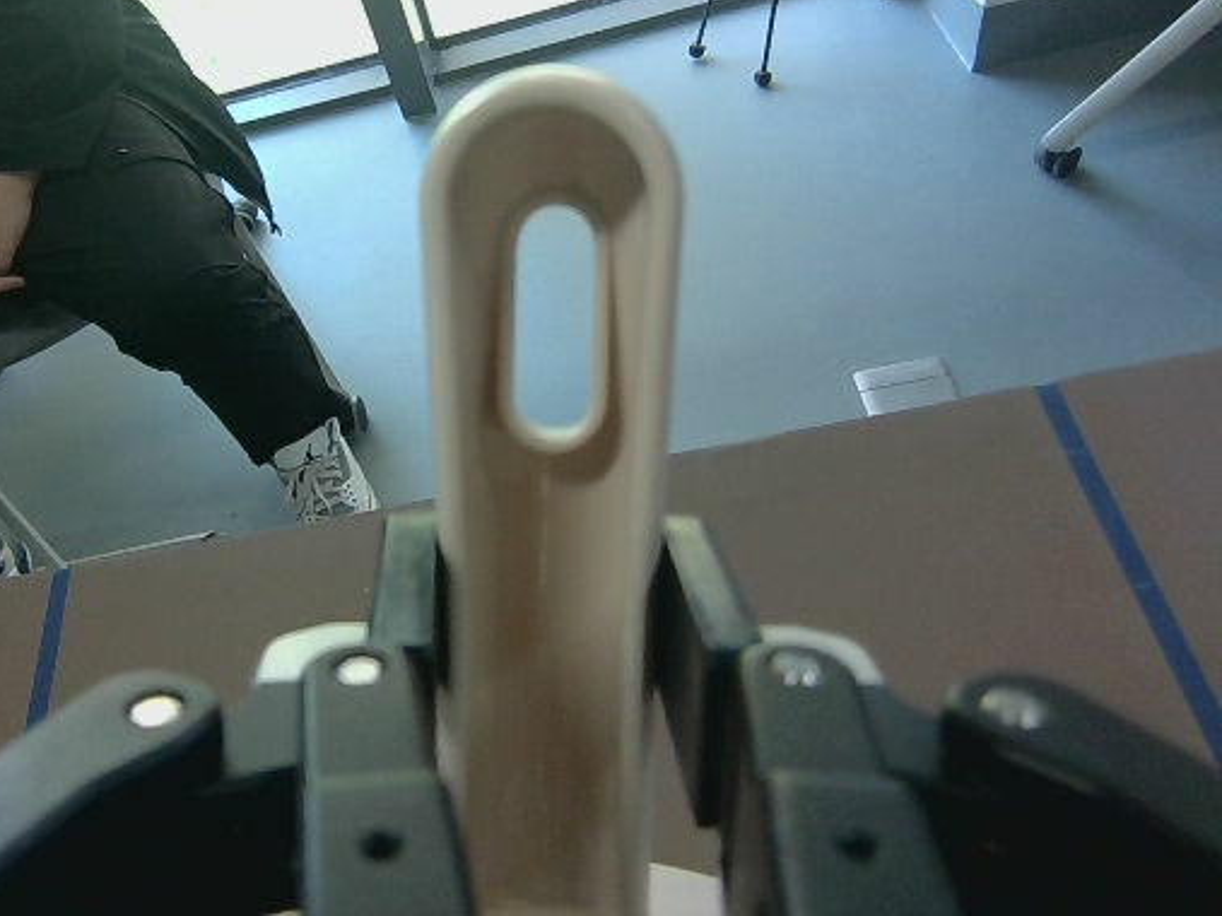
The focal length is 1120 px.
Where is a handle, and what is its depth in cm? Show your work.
Position in the image: (550, 512)
Opposite edges: (442, 490), (661, 490)
Apparent size = 661 − 442 = 219 px
Physical size ≈ 2.8 cm
Distance from the camera = focal length × physical size / apparent size = 1120 × 2.8 / 219 = 14.3 cm
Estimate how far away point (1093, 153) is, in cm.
163.9
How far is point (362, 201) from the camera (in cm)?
202.3
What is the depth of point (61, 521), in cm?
167.5
